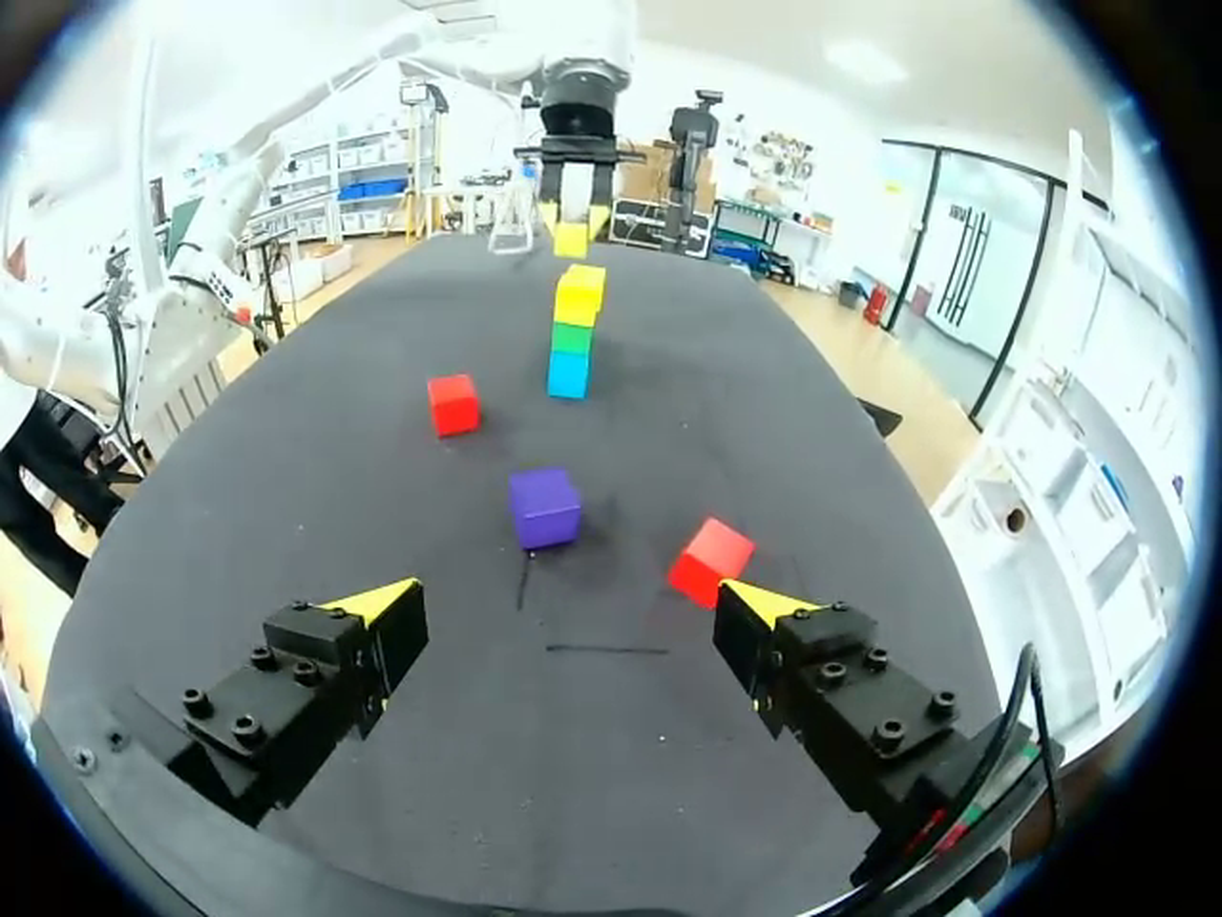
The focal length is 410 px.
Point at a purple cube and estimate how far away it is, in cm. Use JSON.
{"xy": [547, 505], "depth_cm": 19.7}
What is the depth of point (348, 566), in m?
0.182
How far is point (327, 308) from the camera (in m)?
0.432
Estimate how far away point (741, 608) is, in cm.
8.8
